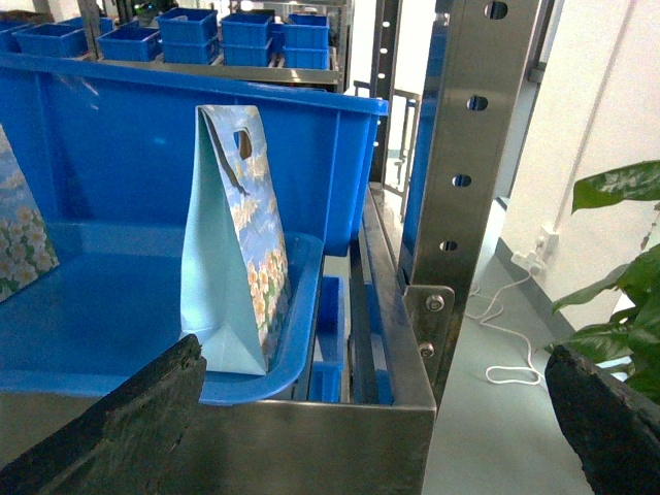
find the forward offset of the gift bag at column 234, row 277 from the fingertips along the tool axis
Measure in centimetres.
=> 11.7 cm
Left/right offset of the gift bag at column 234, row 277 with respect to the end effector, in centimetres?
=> 6.9 cm left
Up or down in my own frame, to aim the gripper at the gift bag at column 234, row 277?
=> down
